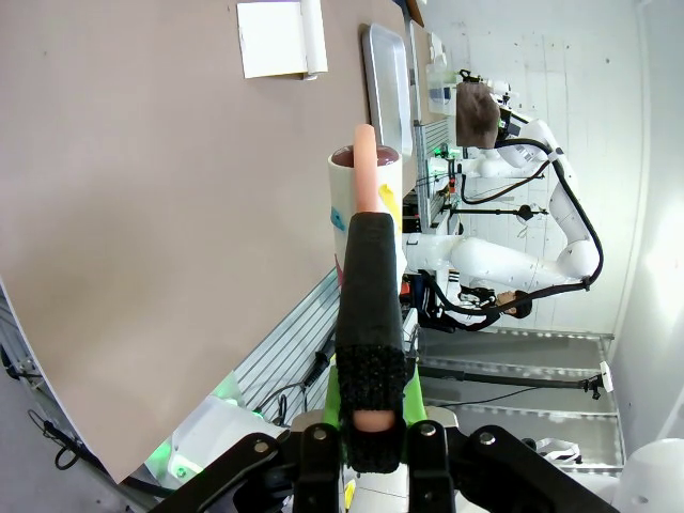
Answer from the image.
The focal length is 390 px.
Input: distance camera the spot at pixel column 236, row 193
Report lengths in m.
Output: 0.45
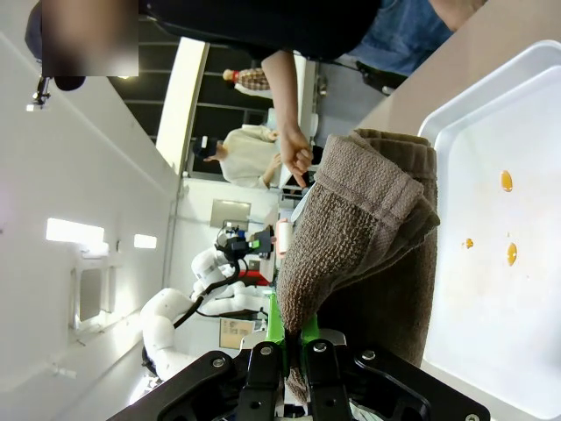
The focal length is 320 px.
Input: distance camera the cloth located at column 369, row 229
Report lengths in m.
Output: 0.11
